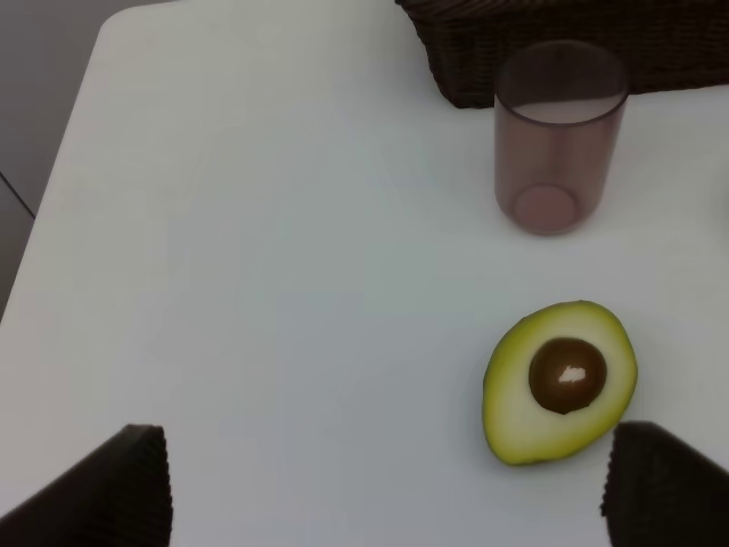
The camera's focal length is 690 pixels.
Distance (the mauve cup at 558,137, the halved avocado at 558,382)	4.4 inches.
